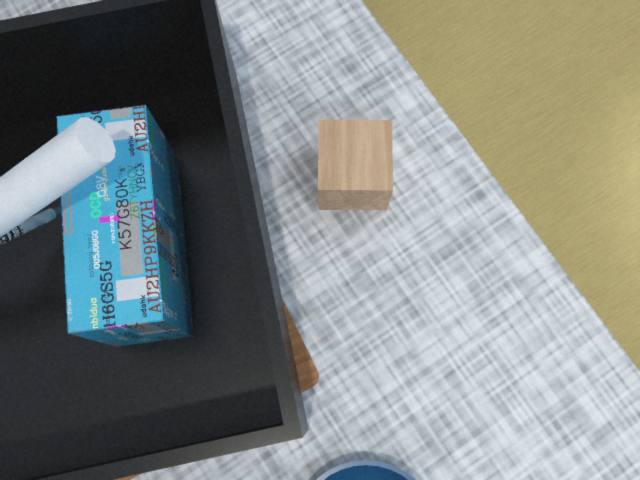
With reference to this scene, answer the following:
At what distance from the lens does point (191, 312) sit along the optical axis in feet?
1.58

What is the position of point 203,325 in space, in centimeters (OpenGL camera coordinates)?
(-7.9, -5.8, -48.3)

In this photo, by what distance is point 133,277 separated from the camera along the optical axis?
0.40 m

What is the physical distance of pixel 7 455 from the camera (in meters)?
0.47

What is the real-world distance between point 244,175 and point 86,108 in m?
0.19

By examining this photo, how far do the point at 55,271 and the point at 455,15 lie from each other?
101.7 cm

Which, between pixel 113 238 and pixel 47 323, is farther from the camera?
pixel 47 323

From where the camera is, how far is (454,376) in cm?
47.7

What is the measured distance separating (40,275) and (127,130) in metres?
0.14

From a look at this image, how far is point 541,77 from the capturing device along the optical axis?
1.28 metres

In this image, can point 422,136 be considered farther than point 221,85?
Yes

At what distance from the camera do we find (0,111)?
1.610 feet

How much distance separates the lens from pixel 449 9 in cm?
130.8

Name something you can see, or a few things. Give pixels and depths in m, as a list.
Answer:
- box (127, 238): 0.401 m

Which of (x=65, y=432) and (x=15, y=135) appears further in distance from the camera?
(x=15, y=135)

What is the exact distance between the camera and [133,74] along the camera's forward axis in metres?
0.48

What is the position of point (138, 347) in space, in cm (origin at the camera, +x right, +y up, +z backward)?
(-12.2, -7.2, -48.0)

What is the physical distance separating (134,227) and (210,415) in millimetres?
143
